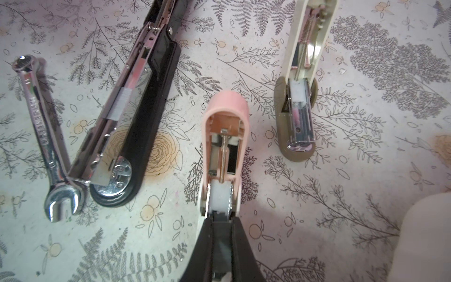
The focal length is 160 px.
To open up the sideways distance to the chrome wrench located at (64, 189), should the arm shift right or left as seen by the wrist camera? Right
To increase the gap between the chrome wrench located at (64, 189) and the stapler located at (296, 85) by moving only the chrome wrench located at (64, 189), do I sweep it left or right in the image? Left
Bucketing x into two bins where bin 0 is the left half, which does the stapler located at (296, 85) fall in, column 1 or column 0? Column 1
